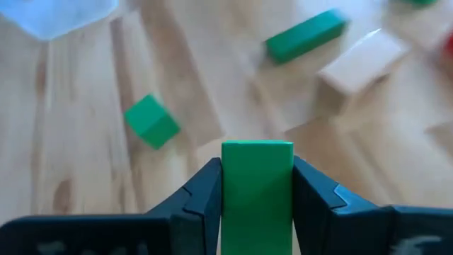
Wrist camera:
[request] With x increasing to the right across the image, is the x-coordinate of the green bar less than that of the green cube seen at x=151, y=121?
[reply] no
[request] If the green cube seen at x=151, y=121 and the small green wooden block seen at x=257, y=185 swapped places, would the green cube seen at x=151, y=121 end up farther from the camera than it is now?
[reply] no
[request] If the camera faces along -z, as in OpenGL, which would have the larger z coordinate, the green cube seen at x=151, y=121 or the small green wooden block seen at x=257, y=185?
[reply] the small green wooden block
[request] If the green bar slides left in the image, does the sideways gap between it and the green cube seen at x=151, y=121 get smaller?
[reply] yes
